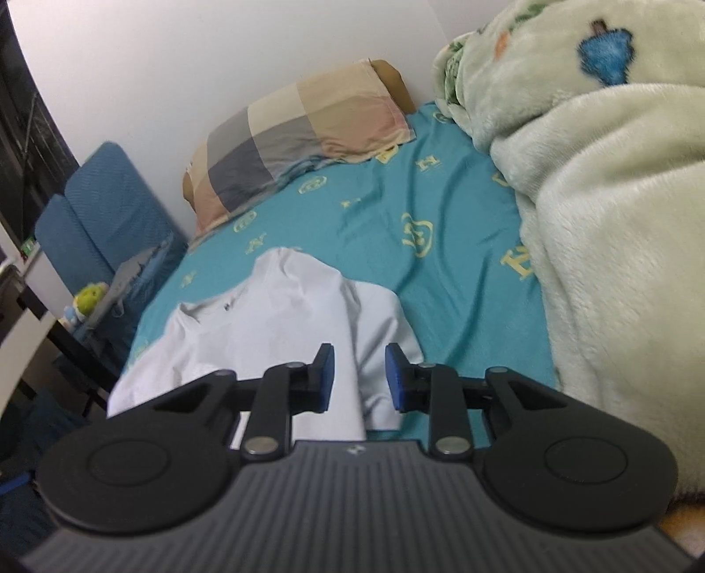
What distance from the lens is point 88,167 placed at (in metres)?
0.946

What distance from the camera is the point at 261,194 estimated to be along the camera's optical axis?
0.836 meters

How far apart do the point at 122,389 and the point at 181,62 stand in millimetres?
1084

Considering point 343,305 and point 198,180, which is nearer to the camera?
point 343,305

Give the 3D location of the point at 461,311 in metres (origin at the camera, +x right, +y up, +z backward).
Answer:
(0.092, -0.032, -0.284)

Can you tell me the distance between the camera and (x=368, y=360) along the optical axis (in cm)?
26.4

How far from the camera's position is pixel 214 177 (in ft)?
2.860

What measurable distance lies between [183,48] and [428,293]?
1.193 meters

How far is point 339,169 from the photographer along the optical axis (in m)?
0.763

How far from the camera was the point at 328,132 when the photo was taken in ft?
2.699

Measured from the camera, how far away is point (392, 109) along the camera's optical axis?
0.796 metres

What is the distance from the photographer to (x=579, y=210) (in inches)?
4.90

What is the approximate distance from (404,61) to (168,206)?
1.074 metres

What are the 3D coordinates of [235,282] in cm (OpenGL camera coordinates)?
(-21.6, -1.1, -55.1)

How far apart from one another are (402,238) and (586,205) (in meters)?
0.309

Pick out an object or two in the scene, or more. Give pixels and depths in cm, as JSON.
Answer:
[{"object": "bunched pale green fleece blanket", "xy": [607, 229], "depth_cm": 10.5}, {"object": "checked pillow", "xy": [304, 128], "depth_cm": 84.1}]

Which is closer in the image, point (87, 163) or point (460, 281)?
point (460, 281)

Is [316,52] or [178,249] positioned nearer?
[316,52]
